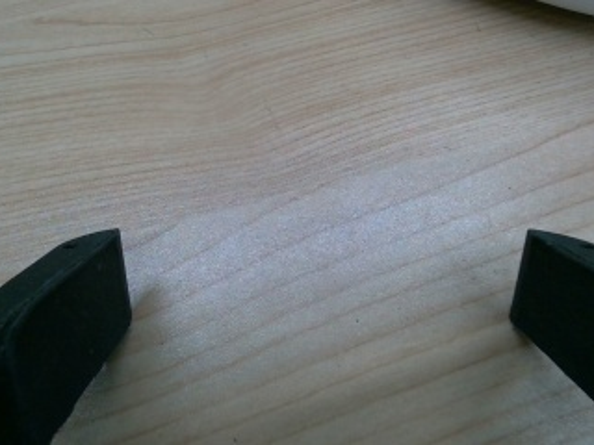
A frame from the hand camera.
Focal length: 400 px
- Between the spot at pixel 212,101 and the spot at pixel 251,262, which is at greater depth?
- The spot at pixel 212,101 is further.
- Is the distance from the camera to the spot at pixel 418,178 greater than the distance to the spot at pixel 234,427?
- Yep.
- Find the distance between the spot at pixel 366,186 and the camera.
- 12.0 centimetres from the camera.
